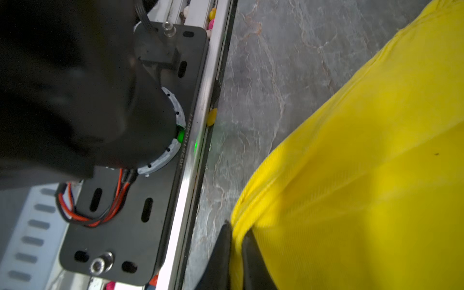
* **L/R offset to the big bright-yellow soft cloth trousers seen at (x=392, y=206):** Right 0.112 meters.
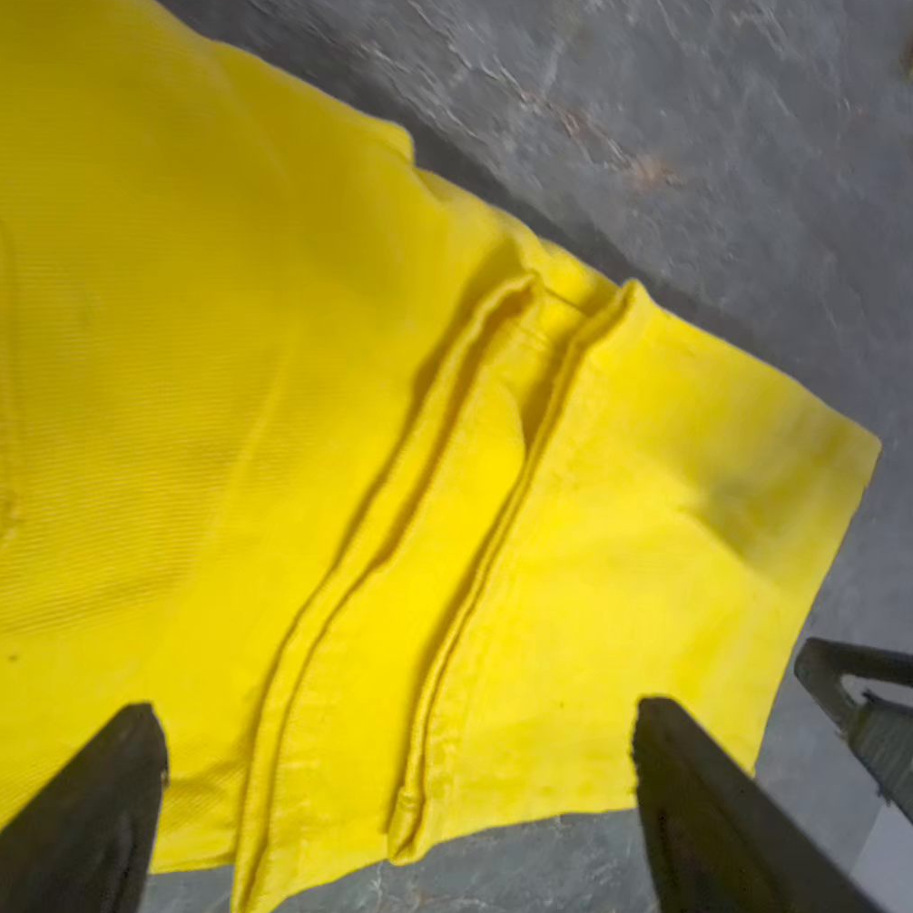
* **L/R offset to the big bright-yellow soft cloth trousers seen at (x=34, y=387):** Left 0.077 meters.
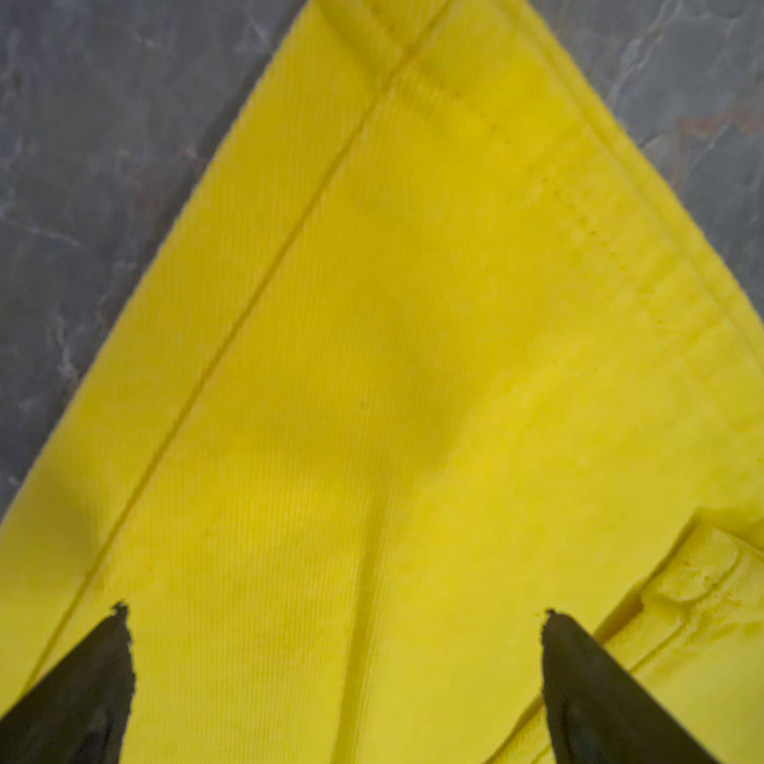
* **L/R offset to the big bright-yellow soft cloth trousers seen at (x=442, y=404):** Right 0.024 meters.
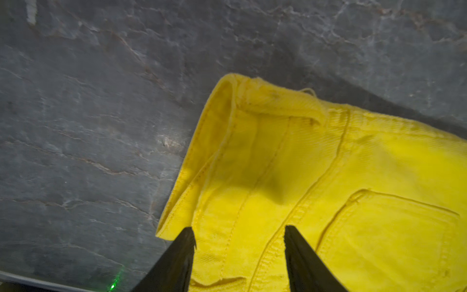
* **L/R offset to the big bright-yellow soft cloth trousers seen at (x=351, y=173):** Right 0.083 meters.
